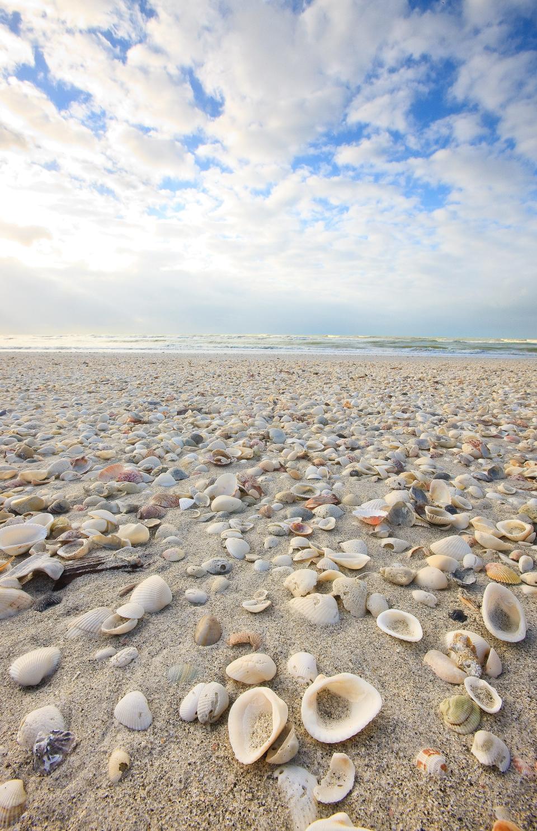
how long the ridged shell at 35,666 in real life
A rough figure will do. 0.04 m
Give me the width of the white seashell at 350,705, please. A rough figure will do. 0.05 m
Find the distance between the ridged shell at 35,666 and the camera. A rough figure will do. 0.33 m
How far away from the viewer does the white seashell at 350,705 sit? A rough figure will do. 0.31 m
